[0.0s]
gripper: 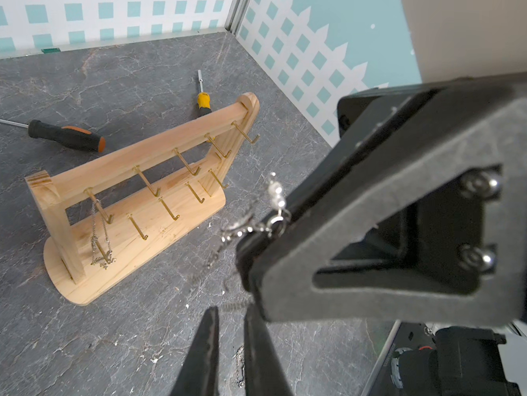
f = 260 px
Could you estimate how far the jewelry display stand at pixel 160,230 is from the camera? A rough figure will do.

37 centimeters.

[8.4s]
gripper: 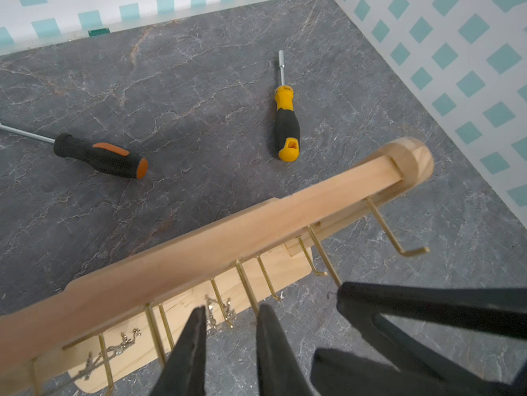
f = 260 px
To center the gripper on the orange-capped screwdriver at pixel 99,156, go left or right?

Left.

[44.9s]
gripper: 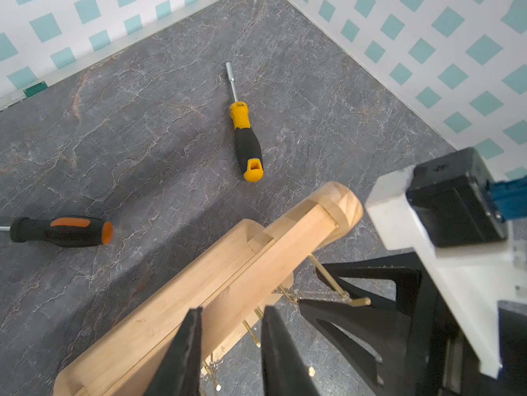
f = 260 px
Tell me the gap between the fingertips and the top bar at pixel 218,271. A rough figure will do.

21 centimeters.

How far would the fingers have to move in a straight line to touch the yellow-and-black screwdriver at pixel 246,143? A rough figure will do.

26 centimeters.

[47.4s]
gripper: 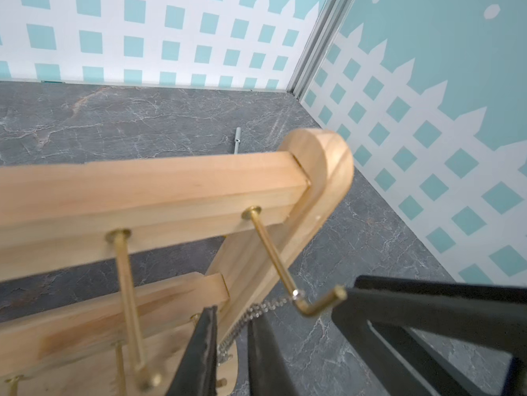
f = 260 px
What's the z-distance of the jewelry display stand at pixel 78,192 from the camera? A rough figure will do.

6 centimeters.

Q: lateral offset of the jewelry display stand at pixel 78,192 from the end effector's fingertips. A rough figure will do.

3 centimeters to the left.

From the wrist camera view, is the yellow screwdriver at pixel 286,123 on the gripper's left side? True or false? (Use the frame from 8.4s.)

False.

